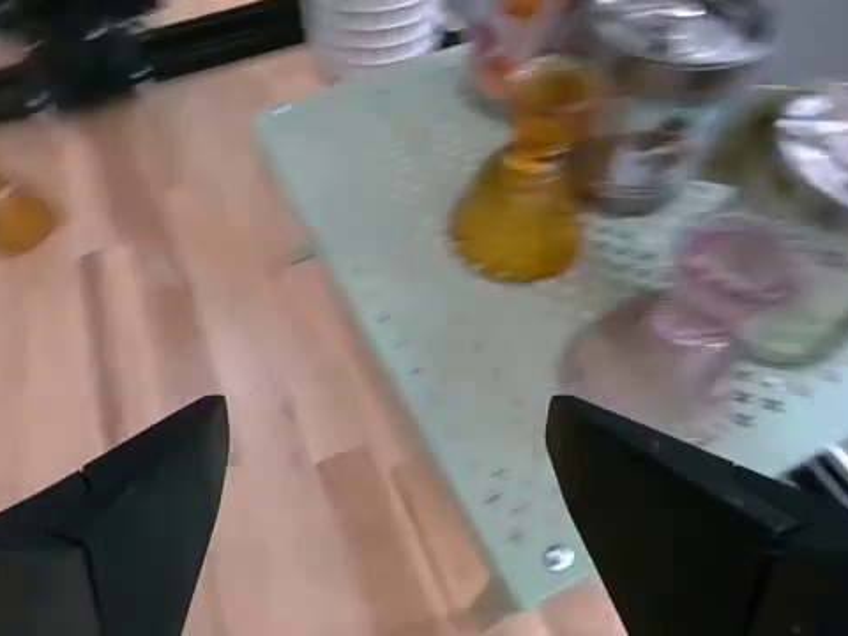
Input: Relative to my fingertips, how far to the side is the lid at pixel column 681, row 32? Measure in cm. No need to be exact.
Output: Right by 14 centimeters
Input: Where along the depth axis is the lid at pixel column 681, row 32, counting from the camera? Measure in cm. No need to be exact.
Output: 25 centimeters
